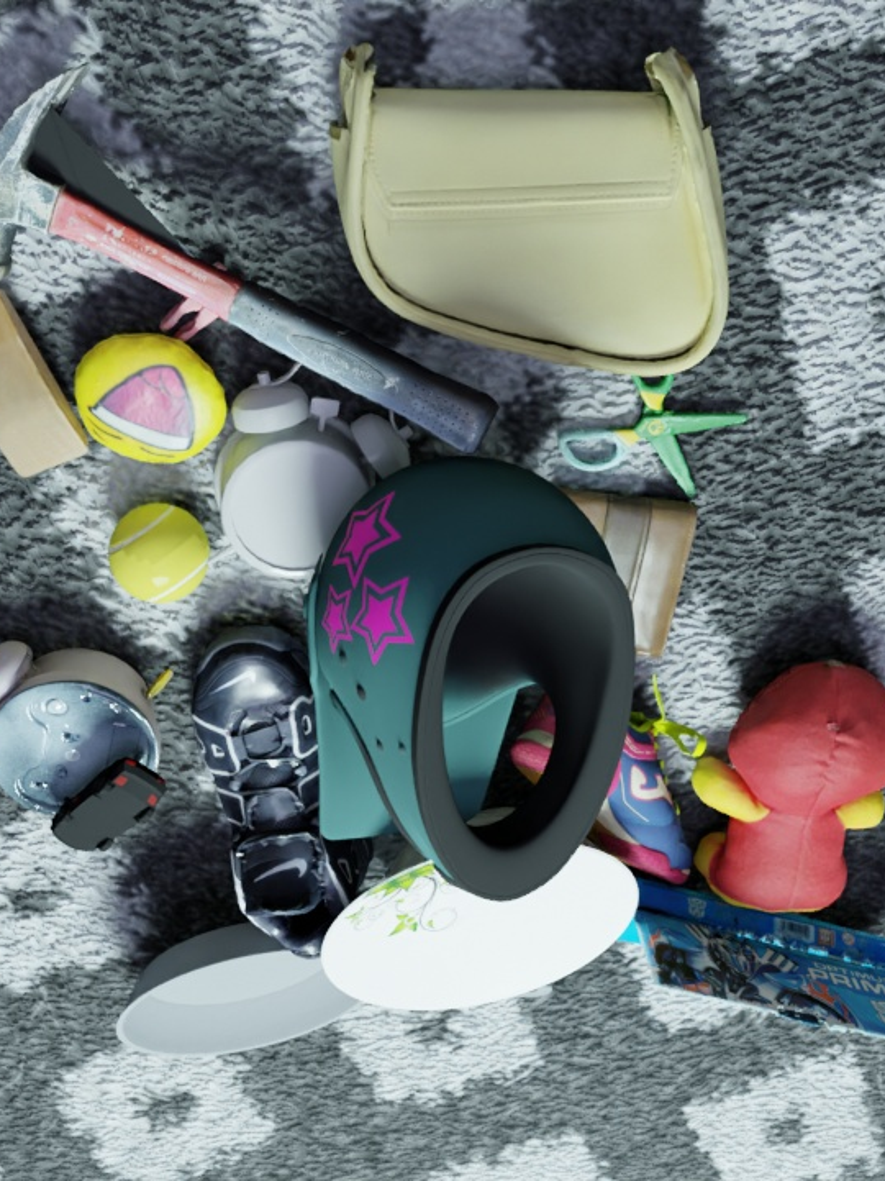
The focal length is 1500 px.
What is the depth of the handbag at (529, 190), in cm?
87.8
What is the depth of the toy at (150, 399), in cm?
93.4
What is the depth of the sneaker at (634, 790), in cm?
108.7
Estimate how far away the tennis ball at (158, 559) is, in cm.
98.0
